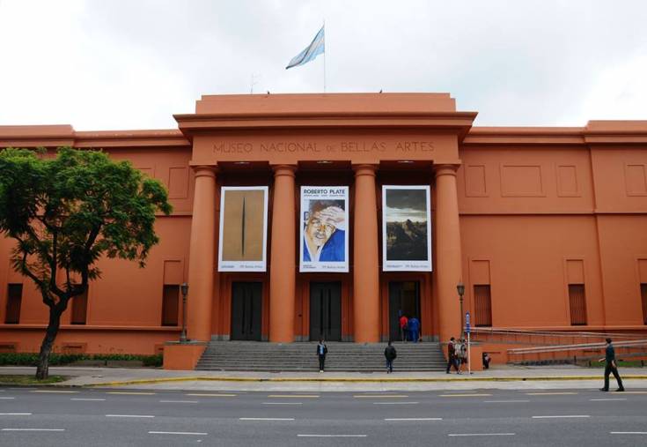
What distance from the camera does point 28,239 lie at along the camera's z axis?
22.4 metres

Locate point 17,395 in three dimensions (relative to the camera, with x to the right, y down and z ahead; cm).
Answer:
(-947, 531, 1697)

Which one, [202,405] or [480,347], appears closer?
[202,405]

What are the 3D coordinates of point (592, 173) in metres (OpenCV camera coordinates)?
(15.15, -2.82, 30.86)

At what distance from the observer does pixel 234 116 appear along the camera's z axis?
2850 centimetres

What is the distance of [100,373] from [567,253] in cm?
2452

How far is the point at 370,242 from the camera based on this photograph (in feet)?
91.2

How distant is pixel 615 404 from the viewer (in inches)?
576

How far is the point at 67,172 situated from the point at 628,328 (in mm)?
28272

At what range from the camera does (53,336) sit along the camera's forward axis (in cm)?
2181

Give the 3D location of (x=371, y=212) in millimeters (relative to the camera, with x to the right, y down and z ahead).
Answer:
(2494, -589, 28266)

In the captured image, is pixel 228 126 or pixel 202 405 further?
pixel 228 126

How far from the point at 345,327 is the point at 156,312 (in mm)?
10395

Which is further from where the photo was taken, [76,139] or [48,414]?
[76,139]

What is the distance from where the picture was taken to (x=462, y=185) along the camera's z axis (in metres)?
30.9

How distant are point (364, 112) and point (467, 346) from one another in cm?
1250

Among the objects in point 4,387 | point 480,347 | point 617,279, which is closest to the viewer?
point 4,387

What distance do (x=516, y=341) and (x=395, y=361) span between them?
24.5 feet

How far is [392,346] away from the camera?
25.3 m

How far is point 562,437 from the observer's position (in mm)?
10305

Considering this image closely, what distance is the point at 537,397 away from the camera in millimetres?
16844

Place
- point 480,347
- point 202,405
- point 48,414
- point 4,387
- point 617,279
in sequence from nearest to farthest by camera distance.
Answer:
point 48,414, point 202,405, point 4,387, point 480,347, point 617,279

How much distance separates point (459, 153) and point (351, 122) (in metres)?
6.90
